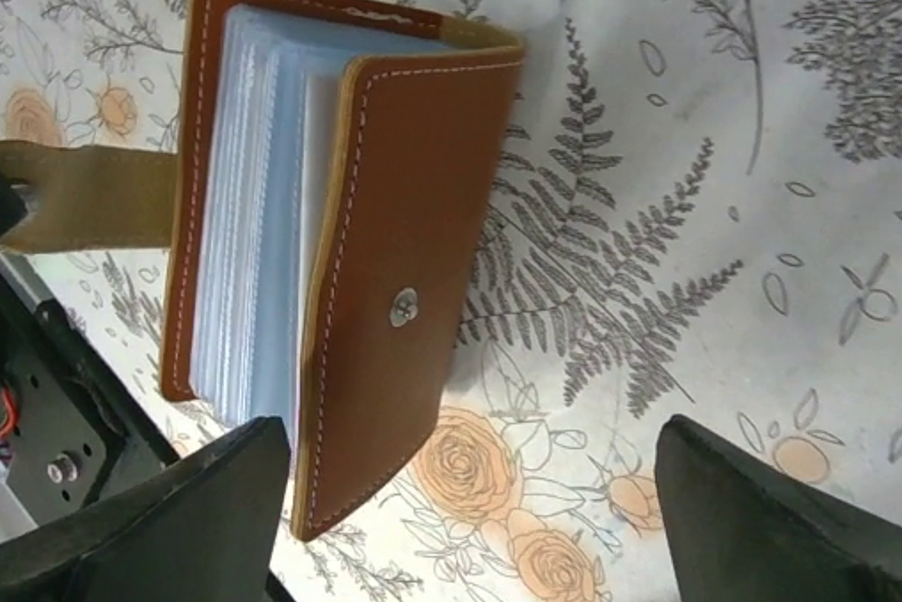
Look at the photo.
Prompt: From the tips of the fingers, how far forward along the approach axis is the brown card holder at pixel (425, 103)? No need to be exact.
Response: 5 cm from the fingertips.

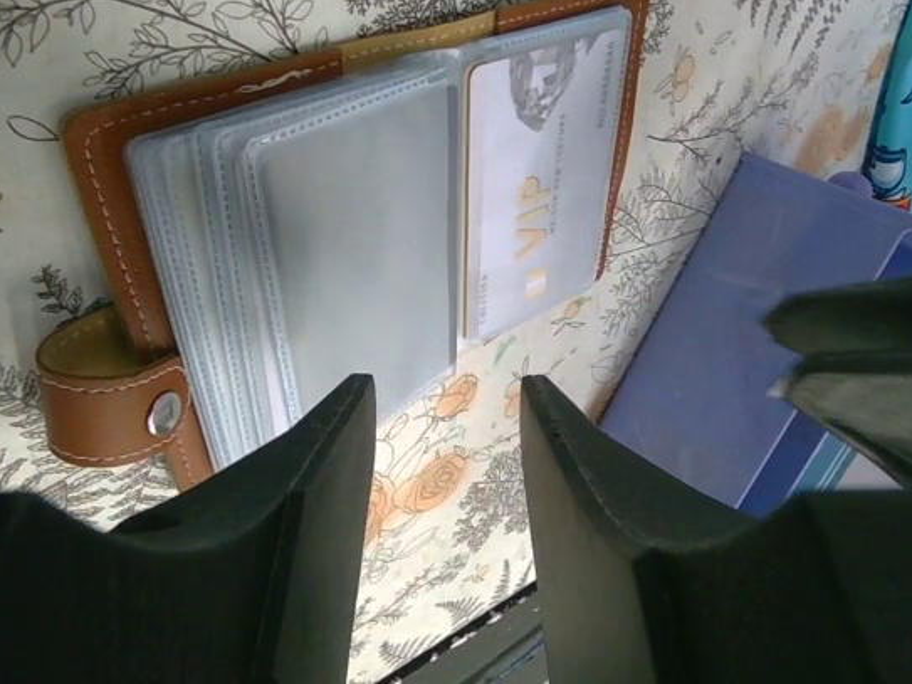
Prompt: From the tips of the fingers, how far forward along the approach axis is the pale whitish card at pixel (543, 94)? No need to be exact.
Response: 8 cm from the fingertips.

